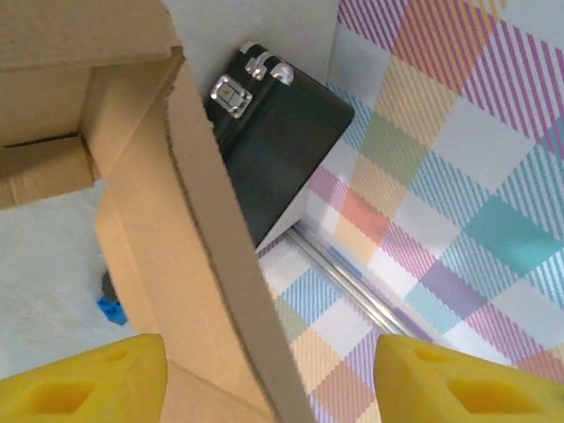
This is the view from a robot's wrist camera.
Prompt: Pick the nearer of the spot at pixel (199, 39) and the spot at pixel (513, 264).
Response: The spot at pixel (199, 39).

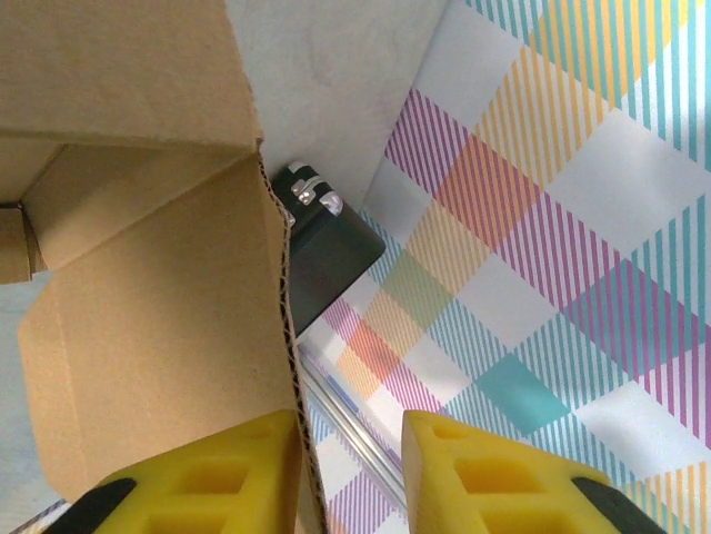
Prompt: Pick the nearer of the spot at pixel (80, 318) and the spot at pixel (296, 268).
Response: The spot at pixel (80, 318).

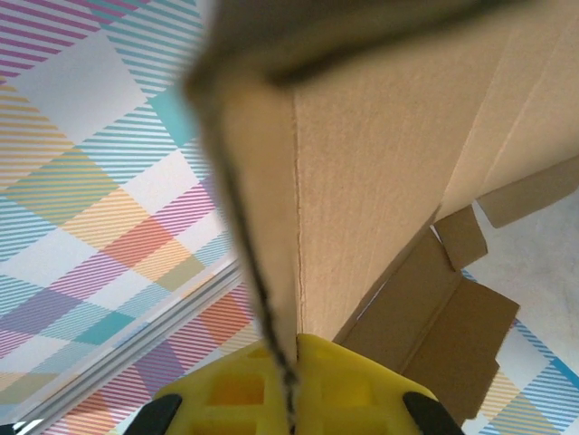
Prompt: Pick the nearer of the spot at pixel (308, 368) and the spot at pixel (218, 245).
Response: The spot at pixel (308, 368).

